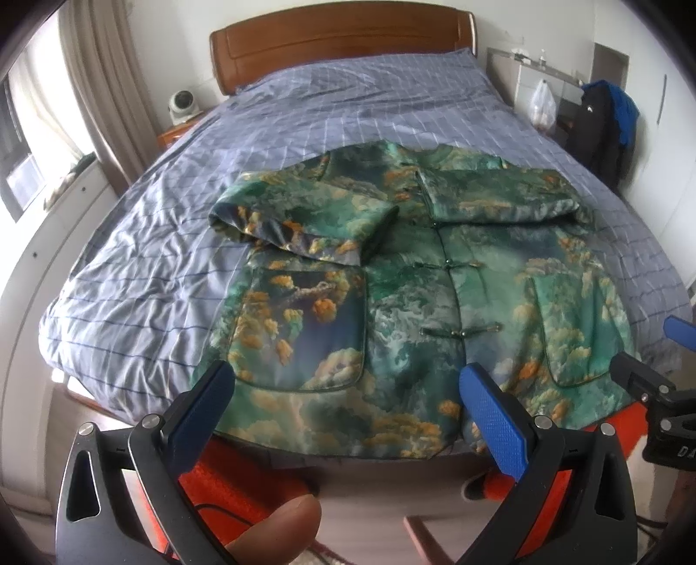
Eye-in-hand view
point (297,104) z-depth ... 87.6 cm.
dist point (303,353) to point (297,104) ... 102.8 cm.
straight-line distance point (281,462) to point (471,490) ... 51.2 cm.
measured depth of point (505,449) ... 6.3 cm.
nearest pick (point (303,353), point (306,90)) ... Point (303,353).
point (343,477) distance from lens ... 57.9 cm.
